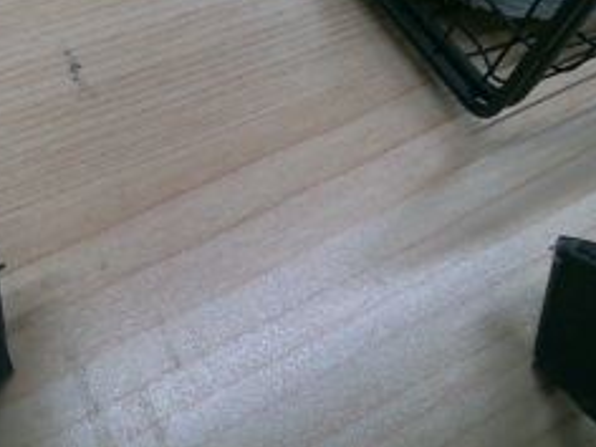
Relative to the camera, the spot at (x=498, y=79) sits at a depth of one hundred thirty-three millimetres.
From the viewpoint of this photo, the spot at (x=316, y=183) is one hundred seventeen millimetres away.
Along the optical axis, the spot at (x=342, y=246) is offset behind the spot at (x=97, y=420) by twenty-one millimetres.
